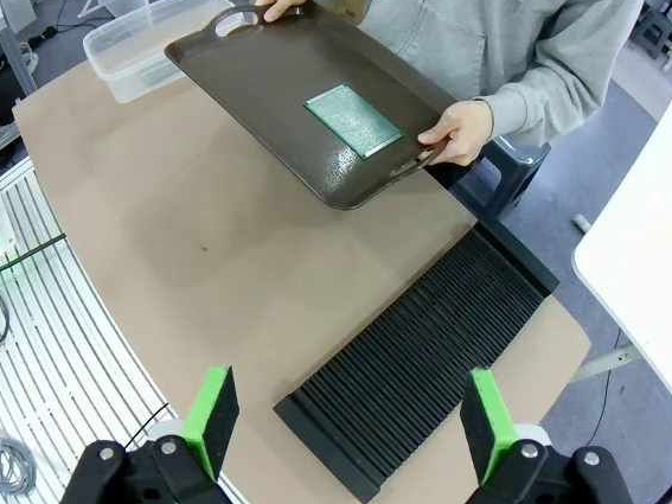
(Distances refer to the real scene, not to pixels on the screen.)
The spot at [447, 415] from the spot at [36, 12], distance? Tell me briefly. Around 3283 millimeters, point to point.
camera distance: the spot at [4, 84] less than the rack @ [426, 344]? no
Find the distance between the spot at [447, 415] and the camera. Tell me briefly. I'd say 579 millimeters.
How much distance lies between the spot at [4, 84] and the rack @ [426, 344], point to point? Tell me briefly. They're about 2285 millimeters apart.
